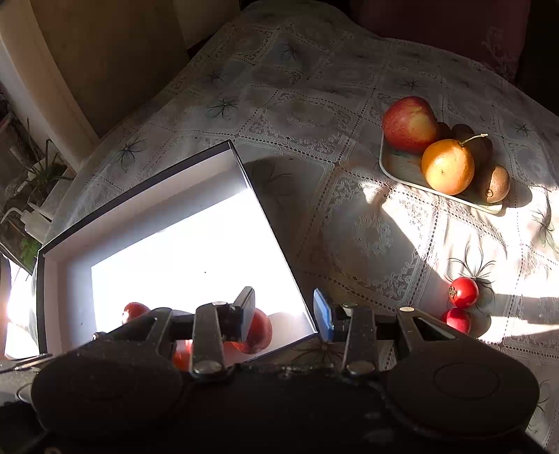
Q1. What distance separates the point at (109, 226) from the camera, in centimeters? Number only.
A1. 27.3

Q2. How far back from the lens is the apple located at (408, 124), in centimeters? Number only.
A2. 25.9

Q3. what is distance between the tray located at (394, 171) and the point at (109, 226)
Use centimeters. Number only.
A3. 36.1

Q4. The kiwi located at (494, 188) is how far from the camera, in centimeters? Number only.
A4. 24.0

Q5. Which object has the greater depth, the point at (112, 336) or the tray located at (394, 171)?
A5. tray located at (394, 171)

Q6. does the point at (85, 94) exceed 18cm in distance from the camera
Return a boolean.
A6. True

